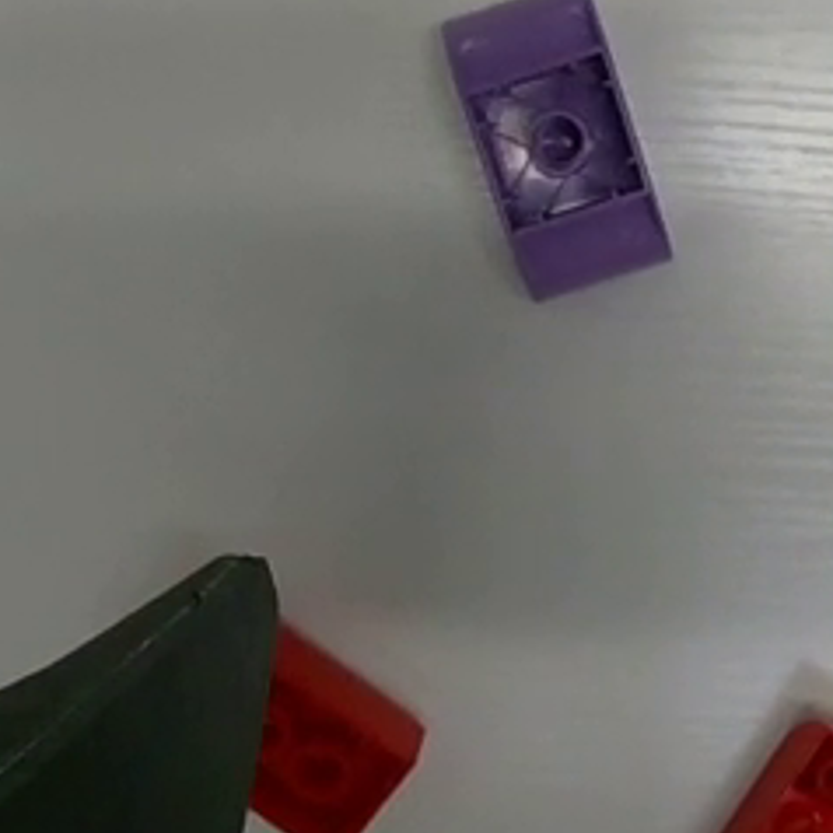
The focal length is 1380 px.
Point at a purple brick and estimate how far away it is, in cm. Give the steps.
Pixel: (533, 64)
Endpoints: (509, 0), (602, 279)
Apparent size = √((602 - 509)² + (279 - 0)²) = 294 px
Real size ≈ 6.0 cm
Distance from the camera = focal length · real size / apparent size = 1380 · 6.0 / 294 = 28.2 cm
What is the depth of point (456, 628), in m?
0.32
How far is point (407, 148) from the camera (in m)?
0.30
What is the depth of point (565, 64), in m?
0.28
